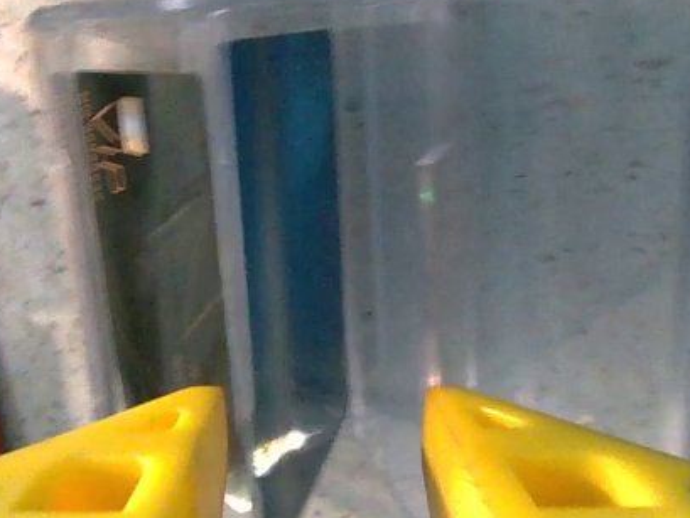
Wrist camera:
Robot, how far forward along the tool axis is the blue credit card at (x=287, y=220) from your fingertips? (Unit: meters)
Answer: 0.048
